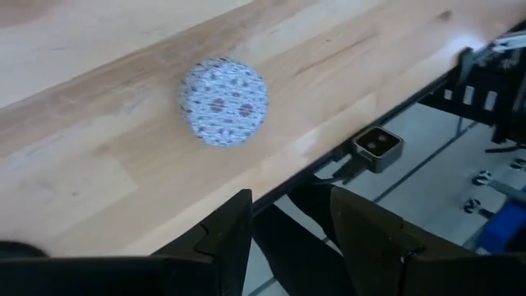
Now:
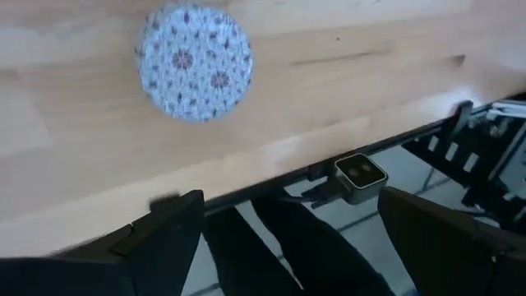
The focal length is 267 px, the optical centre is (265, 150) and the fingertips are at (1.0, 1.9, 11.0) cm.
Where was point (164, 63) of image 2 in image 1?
[205, 112]
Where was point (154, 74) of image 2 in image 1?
[201, 122]
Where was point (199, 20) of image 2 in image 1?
[222, 75]
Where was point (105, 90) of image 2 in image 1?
[163, 140]
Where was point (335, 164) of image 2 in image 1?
[355, 141]
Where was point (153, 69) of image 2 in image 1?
[199, 119]
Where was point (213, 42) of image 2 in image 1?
[235, 86]
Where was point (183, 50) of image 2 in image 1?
[216, 99]
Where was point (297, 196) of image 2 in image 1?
[328, 178]
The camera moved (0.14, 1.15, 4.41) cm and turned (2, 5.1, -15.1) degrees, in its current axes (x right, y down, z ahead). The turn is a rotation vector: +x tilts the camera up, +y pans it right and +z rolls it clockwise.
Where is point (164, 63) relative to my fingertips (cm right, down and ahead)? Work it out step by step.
Same point in image 1: (205, 112)
Lens distortion: small
Corrected for the turn = (205, 112) rotated by (-2, -5.1, 15.1) degrees = (191, 103)
Shift in y = 103 − 63 = 40 px
Pixels from centre = 103 − 150 = -47 px
Depth = (focal length × move down − pixels from centre × move ahead) ÷ shift = (267 × 1.15 − (-47) × 4.41) ÷ 40 = (307.05 − (-207.27)) ÷ 40 = 514.32 ÷ 40 = 12.9 cm
Right of the camera = (x − centre x) × depth ÷ focal length = (164 − 265) × 12.9 ÷ 267 = -4.9 cm
Down from the camera = (y − centre y) × depth ÷ focal length = (63 − 150) × 12.9 ÷ 267 = -4.2 cm
From the fingertips = (right, down, depth) − fingertips = (-4.9, -4.2, 12.9) − (1.0, 1.9, 11.0) = (-5.9, -6.1, 1.9) cm
If I closed now, would that point be between the fingertips? no
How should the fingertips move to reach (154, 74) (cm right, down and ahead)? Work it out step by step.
Same point in image 1: (201, 122)
Lens distortion: small
Corrected for the turn = (201, 122) rotated by (-2, -5.1, 15.1) degrees = (184, 112)
Shift in y = 112 − 74 = 38 px
Pixels from centre = 112 − 150 = -38 px
Depth = (focal length × move down − pixels from centre × move ahead) ÷ shift = (267 × 1.15 − (-38) × 4.41) ÷ 38 = (307.05 − (-167.58)) ÷ 38 = 474.63 ÷ 38 = 12.5 cm
Right of the camera = (x − centre x) × depth ÷ focal length = (154 − 265) × 12.5 ÷ 267 = -5.2 cm
Down from the camera = (y − centre y) × depth ÷ focal length = (74 − 150) × 12.5 ÷ 267 = -3.6 cm
From the fingertips = (right, down, depth) − fingertips = (-5.2, -3.6, 12.5) − (1.0, 1.9, 11.0) = (-6.2, -5.5, 1.5) cm
If I closed now, would that point be between the fingertips? no
